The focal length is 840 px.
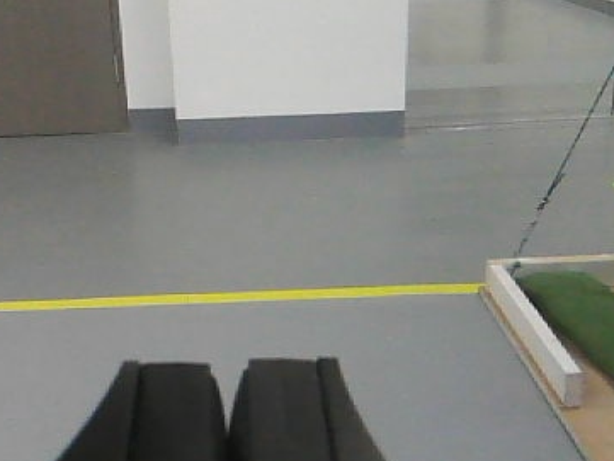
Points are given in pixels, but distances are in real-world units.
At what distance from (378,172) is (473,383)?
138.9 cm

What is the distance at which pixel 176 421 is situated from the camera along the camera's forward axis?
107 mm

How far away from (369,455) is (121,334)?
1.972m

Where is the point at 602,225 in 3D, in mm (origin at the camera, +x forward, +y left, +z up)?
(2651, -886, 18)

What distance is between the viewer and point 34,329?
204.5cm

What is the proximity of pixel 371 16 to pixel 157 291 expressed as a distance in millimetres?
1674

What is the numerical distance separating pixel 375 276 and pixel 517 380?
1.875ft

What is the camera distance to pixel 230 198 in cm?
287.9

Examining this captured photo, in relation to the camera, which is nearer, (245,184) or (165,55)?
(245,184)

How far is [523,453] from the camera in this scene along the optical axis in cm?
160.9

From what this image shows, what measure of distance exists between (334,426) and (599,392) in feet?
5.849

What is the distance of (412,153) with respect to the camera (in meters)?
3.297

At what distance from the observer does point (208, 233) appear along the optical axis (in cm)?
259.0

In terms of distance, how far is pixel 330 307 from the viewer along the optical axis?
2145mm

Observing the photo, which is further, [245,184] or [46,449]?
[245,184]

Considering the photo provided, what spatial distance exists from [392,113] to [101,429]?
11.465 feet

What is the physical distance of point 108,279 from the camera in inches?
90.46

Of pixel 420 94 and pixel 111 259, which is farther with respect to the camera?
pixel 420 94

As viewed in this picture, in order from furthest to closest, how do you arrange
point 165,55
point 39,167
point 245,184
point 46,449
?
1. point 165,55
2. point 39,167
3. point 245,184
4. point 46,449

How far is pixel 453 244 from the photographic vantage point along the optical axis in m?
2.502

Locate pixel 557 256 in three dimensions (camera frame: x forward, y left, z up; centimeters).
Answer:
(243.5, -69.0, -6.9)

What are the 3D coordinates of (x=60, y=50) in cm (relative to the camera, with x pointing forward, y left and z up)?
(354.6, 106.6, 78.1)

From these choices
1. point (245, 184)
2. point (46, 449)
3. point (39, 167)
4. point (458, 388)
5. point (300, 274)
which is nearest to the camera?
point (46, 449)
